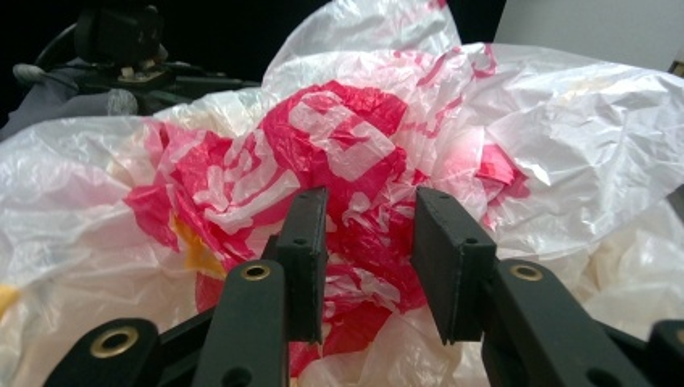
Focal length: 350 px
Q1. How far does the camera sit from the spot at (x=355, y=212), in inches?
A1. 3.7 inches

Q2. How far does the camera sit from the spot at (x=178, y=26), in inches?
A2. 43.2 inches

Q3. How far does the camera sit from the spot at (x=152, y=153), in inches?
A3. 5.7 inches

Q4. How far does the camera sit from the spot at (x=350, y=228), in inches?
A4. 3.8 inches

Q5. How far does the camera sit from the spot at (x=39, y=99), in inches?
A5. 8.6 inches

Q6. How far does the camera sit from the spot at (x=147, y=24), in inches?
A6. 9.0 inches

